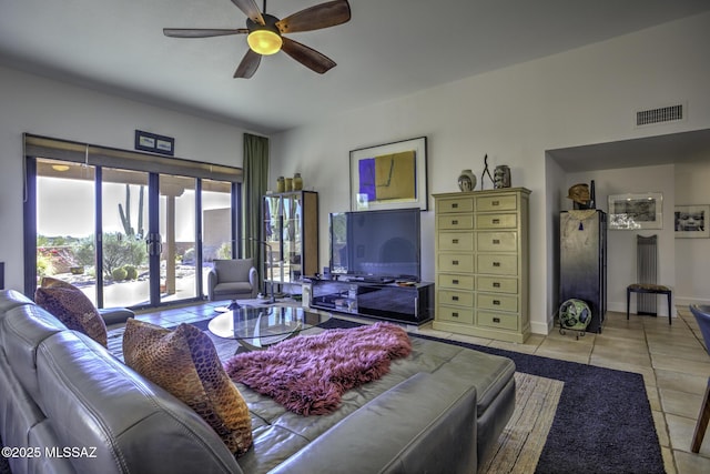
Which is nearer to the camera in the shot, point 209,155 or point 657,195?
point 657,195

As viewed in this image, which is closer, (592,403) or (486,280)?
(592,403)

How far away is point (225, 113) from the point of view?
5133mm

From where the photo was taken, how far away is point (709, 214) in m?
4.66

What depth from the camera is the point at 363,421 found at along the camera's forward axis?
0.93 metres

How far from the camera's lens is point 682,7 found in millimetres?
2791

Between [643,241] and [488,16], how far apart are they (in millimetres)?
3500

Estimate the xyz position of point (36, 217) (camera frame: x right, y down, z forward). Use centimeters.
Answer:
(-358, -22, 391)

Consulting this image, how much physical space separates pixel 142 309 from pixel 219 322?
107 inches

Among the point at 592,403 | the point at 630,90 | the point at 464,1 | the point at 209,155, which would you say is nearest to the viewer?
the point at 592,403

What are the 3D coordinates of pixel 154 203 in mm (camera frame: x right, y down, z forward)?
(-2784, -463, 4844)

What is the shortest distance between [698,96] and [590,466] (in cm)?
319

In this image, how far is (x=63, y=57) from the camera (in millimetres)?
3451

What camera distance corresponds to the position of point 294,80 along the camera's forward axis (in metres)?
4.02

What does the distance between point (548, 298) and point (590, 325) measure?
49 cm

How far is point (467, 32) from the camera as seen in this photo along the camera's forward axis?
3.10 metres

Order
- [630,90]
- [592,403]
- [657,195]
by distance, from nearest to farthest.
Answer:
[592,403]
[630,90]
[657,195]

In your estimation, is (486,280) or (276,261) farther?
(276,261)

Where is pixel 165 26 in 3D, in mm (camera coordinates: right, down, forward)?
(-1613, -1797, 2971)

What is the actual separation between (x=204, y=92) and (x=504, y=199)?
3750 millimetres

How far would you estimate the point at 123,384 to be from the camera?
2.27ft

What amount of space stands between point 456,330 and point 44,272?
183 inches

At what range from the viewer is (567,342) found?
3.34 meters
